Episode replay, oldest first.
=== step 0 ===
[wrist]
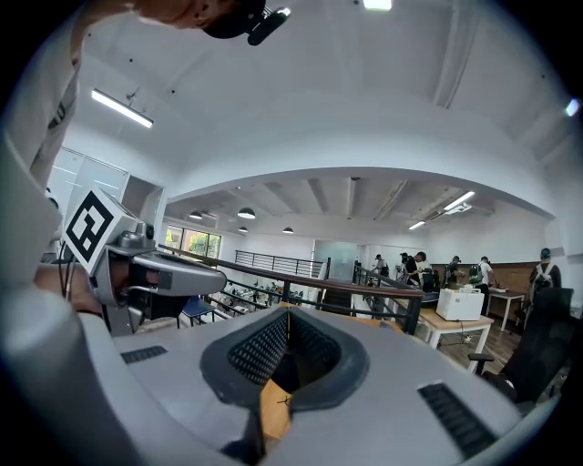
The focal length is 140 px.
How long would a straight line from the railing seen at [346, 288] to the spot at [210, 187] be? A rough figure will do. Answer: Close to 2.4 m.
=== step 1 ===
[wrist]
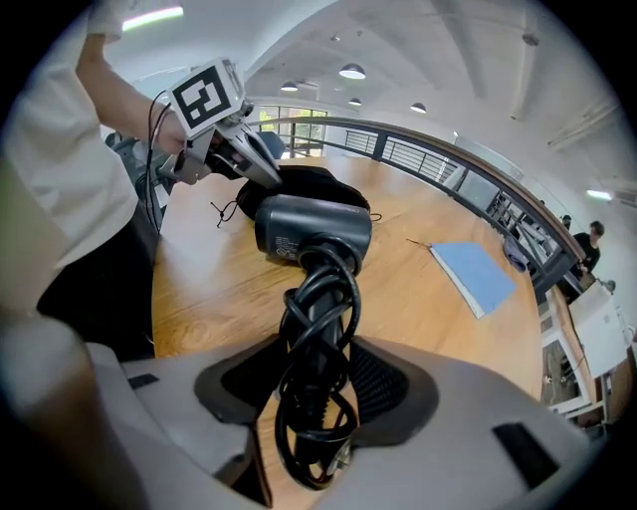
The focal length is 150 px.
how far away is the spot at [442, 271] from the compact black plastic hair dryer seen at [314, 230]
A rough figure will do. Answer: I get 0.2 m.
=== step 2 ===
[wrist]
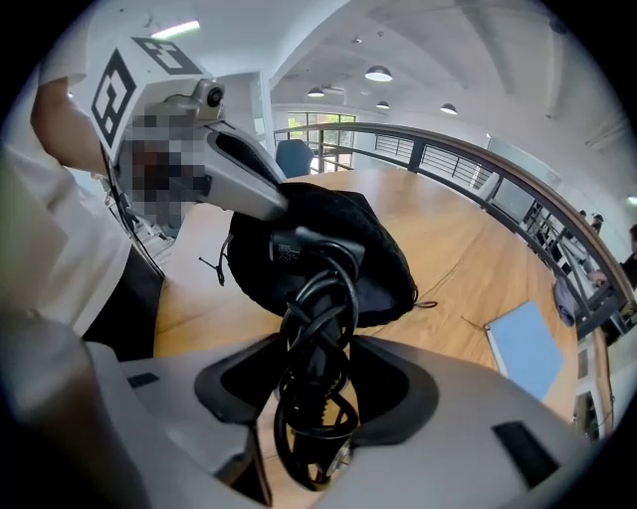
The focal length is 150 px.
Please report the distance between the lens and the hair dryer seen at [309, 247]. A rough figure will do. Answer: 0.1 m, roughly.
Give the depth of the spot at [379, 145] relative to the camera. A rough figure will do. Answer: Roughly 5.2 m.
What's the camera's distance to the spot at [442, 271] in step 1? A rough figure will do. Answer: Roughly 0.2 m from the viewpoint.
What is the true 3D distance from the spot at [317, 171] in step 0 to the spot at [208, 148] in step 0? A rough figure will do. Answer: It's about 2.4 m.
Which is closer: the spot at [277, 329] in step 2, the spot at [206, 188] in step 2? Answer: The spot at [206, 188] in step 2 is in front.
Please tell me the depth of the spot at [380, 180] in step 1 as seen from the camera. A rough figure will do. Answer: It's about 0.5 m away.
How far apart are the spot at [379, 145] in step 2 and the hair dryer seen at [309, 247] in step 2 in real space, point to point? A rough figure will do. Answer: Approximately 7.5 m.
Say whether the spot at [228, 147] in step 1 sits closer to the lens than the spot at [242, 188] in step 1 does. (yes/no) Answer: yes
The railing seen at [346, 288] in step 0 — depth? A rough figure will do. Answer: The railing seen at [346, 288] in step 0 sits about 1.1 m away.
